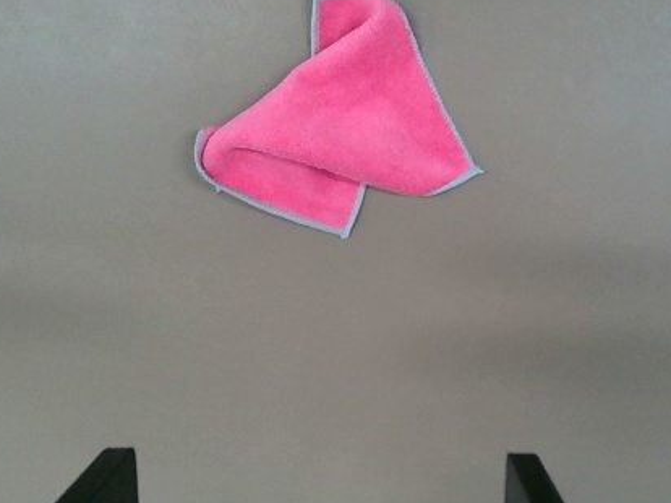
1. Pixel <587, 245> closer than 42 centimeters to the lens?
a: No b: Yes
a
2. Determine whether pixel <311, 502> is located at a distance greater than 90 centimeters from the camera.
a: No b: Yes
a
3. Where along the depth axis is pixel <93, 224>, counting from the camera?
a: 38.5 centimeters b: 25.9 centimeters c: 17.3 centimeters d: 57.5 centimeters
d
